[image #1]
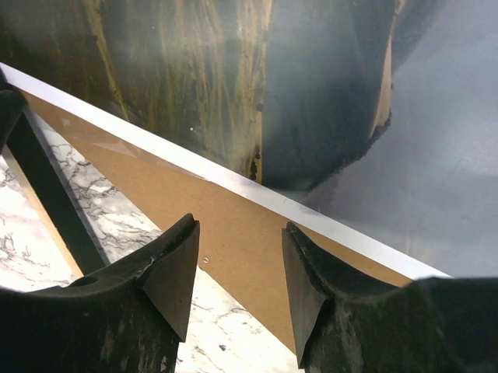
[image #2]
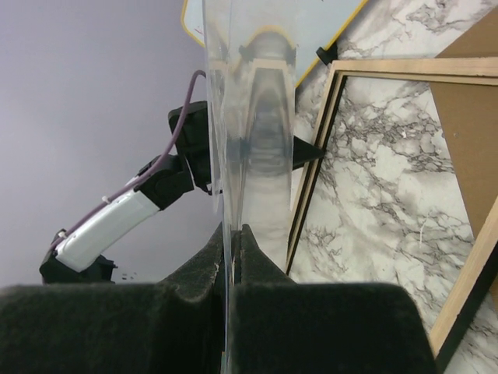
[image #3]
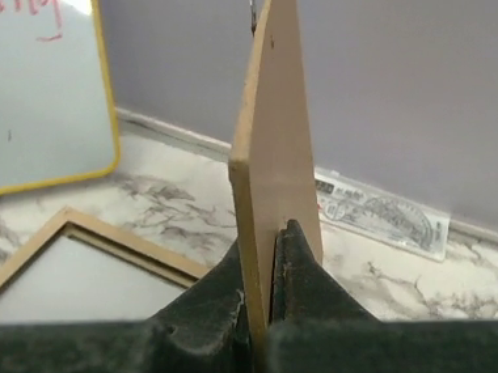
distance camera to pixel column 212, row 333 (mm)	72
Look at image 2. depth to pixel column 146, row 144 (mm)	793
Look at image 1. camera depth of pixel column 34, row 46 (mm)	179
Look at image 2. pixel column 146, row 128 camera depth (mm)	779
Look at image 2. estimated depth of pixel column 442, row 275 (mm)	300
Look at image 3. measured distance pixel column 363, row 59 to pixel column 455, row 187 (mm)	196
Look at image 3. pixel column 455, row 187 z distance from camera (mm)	588
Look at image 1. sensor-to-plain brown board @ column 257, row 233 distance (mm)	182
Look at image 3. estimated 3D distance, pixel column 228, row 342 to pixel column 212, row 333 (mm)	7
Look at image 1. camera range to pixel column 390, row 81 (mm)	116
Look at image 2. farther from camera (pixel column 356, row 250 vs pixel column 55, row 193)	pixel column 55, row 193
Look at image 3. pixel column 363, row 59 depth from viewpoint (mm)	519
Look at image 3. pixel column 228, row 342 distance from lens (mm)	66
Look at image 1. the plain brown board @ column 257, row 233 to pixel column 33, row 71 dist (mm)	174
